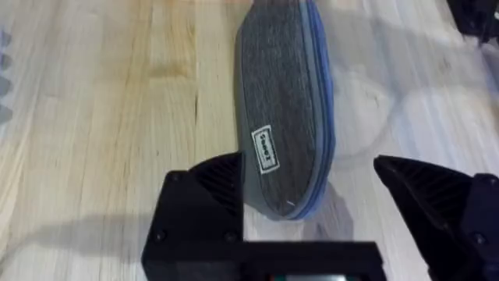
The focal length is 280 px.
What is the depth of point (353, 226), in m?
0.276
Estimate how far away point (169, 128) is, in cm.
26.8
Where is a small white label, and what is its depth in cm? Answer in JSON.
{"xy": [262, 135], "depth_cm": 24.8}
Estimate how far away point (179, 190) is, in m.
0.129
